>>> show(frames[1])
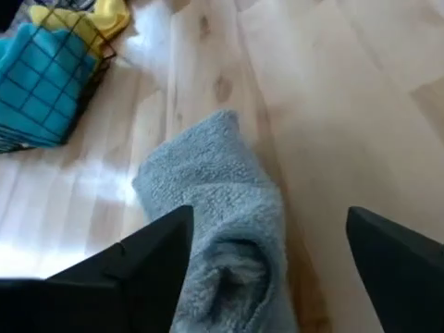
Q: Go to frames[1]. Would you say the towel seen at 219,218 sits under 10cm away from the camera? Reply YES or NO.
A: NO
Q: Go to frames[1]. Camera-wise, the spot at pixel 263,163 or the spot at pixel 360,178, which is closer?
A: spot at pixel 360,178
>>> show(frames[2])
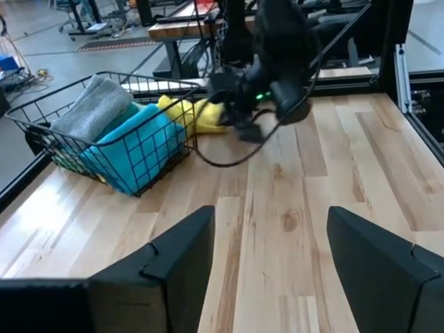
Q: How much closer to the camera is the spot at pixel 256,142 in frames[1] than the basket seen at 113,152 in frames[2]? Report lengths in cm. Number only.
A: 26
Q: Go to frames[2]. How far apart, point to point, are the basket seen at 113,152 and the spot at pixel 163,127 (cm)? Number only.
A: 10
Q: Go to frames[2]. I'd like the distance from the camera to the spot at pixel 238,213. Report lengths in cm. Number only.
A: 45
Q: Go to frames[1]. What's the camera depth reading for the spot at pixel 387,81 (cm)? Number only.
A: 18
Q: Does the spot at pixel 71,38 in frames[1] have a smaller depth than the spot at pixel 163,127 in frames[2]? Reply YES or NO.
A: YES
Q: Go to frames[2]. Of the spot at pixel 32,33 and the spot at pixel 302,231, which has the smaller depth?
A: spot at pixel 302,231
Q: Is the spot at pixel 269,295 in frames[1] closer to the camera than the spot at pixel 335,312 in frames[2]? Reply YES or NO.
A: YES
